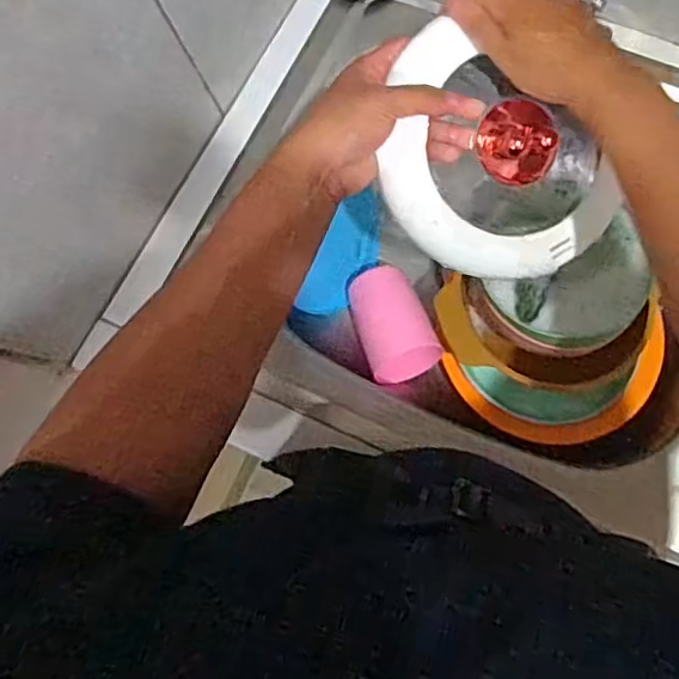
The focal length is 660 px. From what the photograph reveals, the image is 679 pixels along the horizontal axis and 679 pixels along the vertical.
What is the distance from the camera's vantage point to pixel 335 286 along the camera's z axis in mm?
687

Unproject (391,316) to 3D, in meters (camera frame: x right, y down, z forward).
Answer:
(0.051, -0.028, 0.619)

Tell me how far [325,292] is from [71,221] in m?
0.264

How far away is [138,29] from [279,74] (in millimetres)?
190

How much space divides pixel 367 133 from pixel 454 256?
103mm

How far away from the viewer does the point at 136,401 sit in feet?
1.245

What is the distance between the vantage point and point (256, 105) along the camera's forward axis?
607 millimetres

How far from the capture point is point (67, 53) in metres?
0.399

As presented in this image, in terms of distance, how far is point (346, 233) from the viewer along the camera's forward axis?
0.668 m

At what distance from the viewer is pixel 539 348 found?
0.551 m

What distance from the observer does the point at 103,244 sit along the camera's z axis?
53.9cm

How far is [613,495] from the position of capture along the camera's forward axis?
546mm

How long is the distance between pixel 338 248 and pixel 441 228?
25.2cm

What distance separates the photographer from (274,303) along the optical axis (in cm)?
41.2

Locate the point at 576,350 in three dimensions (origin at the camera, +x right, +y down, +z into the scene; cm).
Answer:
(19.7, 0.5, 54.2)

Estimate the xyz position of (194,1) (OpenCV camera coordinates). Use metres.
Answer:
(-0.111, -0.259, 0.480)

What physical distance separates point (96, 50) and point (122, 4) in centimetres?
3.5
